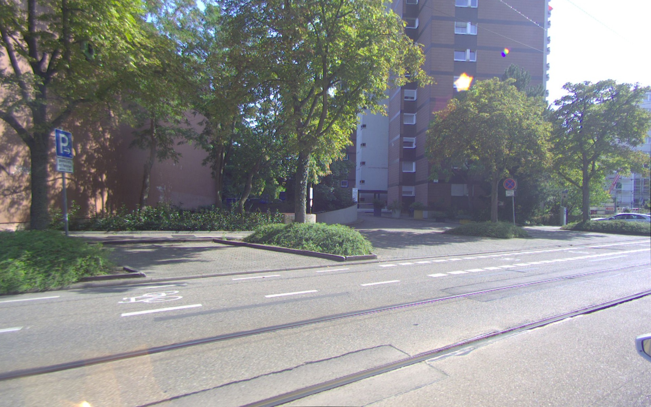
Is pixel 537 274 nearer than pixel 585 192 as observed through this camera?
Yes

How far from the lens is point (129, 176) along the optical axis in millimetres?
20820

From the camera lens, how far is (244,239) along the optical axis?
12.1m

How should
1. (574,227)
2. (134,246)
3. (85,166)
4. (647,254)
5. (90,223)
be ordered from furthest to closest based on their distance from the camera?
(574,227) > (85,166) > (90,223) > (647,254) > (134,246)

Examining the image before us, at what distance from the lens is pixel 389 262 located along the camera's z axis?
9.20 meters

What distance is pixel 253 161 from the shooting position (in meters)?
19.6

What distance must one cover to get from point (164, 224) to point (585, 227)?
27704 mm

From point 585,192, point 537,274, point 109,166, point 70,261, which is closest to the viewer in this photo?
point 70,261

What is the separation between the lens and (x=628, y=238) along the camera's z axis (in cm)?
1782

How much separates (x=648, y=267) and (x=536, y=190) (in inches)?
830

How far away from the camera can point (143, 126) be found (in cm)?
1891

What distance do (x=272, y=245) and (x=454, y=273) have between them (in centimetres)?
595

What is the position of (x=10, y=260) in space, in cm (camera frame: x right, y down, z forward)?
(-576, 95, 605)

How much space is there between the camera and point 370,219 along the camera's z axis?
95.2 ft

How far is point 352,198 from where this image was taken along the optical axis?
3145 centimetres

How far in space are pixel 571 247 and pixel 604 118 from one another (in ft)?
48.7

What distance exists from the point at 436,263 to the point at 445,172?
93.6ft

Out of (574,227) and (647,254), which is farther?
(574,227)

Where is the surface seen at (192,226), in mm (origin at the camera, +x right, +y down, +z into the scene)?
(-6395, 925, 15760)

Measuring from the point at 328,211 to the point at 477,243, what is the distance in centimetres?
1541

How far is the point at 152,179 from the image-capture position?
78.9 ft

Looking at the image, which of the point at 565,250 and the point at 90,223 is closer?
the point at 565,250

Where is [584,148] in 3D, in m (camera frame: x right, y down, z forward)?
(18.14, -3.90, 23.63)
